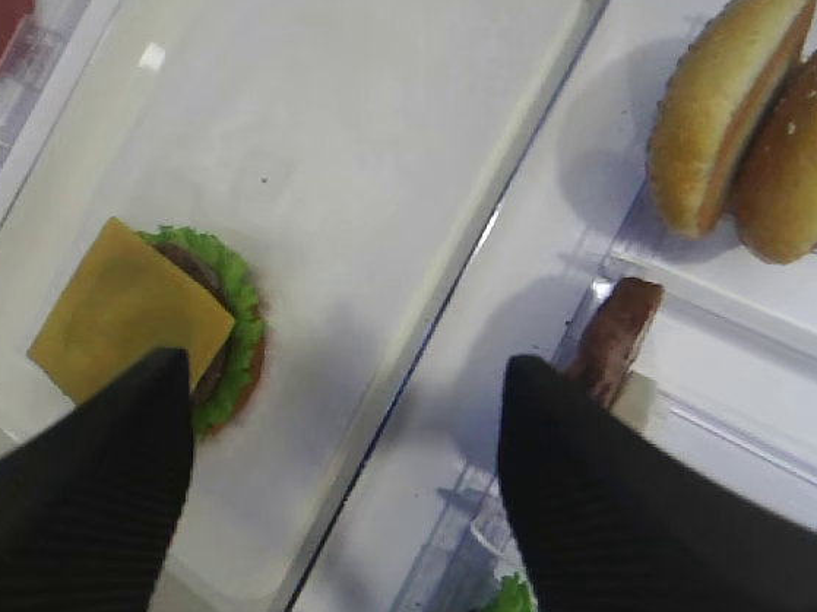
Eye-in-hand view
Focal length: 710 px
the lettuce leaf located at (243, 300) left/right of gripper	Left
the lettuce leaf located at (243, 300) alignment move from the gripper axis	Left by 0.053 m, down by 0.086 m
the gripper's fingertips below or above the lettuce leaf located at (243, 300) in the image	Below
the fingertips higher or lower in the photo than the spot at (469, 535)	Higher
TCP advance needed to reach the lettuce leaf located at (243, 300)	0.209 m
